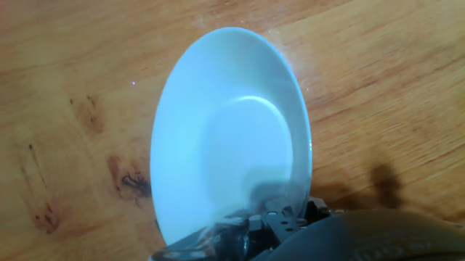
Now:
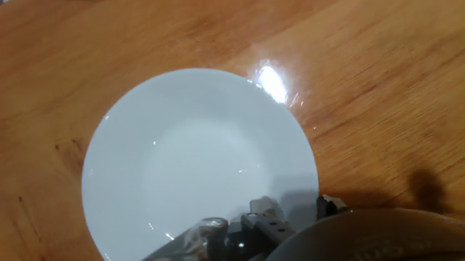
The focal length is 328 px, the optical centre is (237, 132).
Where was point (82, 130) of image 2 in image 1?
[98, 89]
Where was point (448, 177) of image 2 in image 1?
[430, 169]
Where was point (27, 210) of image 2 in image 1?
[35, 158]
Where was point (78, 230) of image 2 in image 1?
[84, 182]
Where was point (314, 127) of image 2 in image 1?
[316, 112]
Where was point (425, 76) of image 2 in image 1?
[420, 77]
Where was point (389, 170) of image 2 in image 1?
[378, 157]
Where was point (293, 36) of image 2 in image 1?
[308, 26]
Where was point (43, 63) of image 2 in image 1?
[66, 20]
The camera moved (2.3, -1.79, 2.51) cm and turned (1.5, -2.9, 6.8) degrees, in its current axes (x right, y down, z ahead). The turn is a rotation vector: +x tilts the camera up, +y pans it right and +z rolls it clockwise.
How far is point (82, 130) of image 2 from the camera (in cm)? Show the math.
Match in image 1: (98, 89)
Lens distortion: small
Corrected for the turn = (98, 89) rotated by (-1.5, 2.9, -6.8) degrees = (114, 114)
Shift in x = 114 - 82 = 32 px
Pixels from centre = 114 - 237 = -123 px
Depth = (focal length * move right - pixels from centre * move ahead) / shift = (328 * 2.3 - (-123) * 2.51) / 32 = (754.4 - (-308.73)) / 32 = 1063.13 / 32 = 33.2 cm
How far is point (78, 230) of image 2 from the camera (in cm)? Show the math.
Match in image 1: (84, 182)
Lens distortion: small
Corrected for the turn = (84, 182) rotated by (-1.5, 2.9, -6.8) degrees = (110, 206)
Shift in x = 110 - 78 = 32 px
Pixels from centre = 110 - 237 = -127 px
Depth = (focal length * move right - pixels from centre * move ahead) / shift = (328 * 2.3 - (-127) * 2.51) / 32 = (754.4 - (-318.77)) / 32 = 1073.17 / 32 = 33.5 cm
